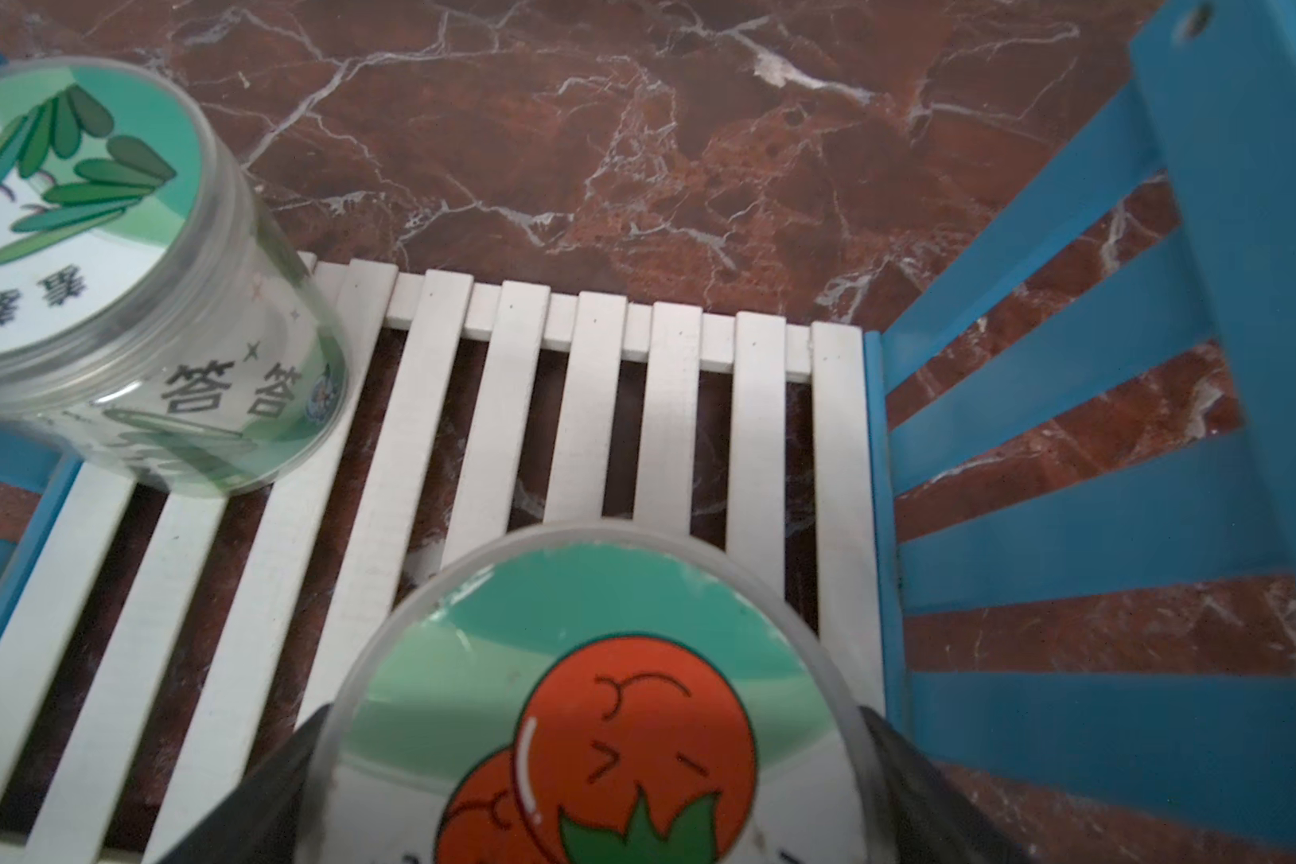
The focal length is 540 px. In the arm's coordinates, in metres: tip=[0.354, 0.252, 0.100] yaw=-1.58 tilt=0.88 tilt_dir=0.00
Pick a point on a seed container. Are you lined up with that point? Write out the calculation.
Seed container: at (587, 683)
Where the gripper would land if lowered straight down: (594, 727)
Offset right in the image ≈ -0.001 m
Offset up in the image ≈ 0.007 m
Image right, in the arm's axes = (cos(yaw), sin(yaw)) = (cos(-1.58), sin(-1.58)) = (-0.009, -1.000)
Image up, in the arm's axes = (-sin(yaw), cos(yaw)) = (1.000, -0.009)
Move = offset right · image right + offset up · image up = -0.001 · (-0.009, -1.000) + 0.007 · (1.000, -0.009) = (0.007, 0.001) m
Goal = tip + move = (0.354, 0.252) + (0.007, 0.001) = (0.361, 0.253) m
Distance to move = √(0.007² + 0.001²) = 0.007 m
Lined up (within 0.02 m)? 0.007 < 0.02, so yes
